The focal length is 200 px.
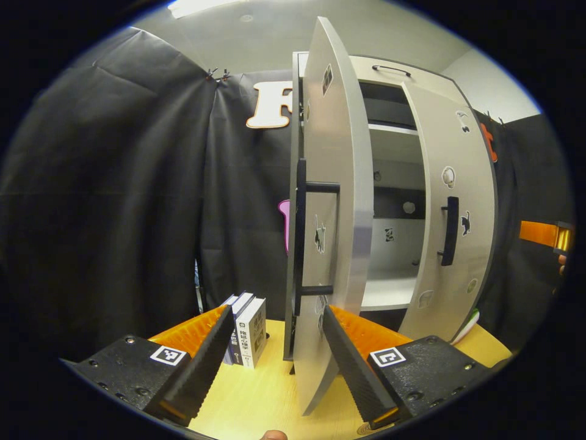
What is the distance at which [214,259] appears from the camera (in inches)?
31.34

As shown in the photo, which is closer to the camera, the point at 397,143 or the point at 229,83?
the point at 397,143

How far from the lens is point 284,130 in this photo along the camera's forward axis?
715 millimetres

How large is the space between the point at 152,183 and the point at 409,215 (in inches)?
34.72

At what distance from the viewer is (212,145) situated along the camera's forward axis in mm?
767

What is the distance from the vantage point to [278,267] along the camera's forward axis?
0.760 metres

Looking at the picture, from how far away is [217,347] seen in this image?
8.7 cm

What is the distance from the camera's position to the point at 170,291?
0.564 m

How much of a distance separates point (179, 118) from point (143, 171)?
0.292 m

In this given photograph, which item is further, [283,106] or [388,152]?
[283,106]

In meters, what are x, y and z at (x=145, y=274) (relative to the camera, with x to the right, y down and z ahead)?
(-0.460, 0.195, 0.462)

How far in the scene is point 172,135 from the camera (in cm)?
54.2

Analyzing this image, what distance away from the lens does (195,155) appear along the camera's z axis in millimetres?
698

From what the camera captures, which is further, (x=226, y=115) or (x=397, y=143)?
(x=226, y=115)

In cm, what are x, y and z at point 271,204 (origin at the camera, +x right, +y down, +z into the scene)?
(-8.3, -6.8, 74.5)

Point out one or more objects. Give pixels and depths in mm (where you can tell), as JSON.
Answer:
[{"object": "wooden table", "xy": [258, 391]}, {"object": "cabinet", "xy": [389, 287], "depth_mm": 467}]

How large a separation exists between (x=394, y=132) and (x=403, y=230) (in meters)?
0.399

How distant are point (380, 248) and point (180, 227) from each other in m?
0.742
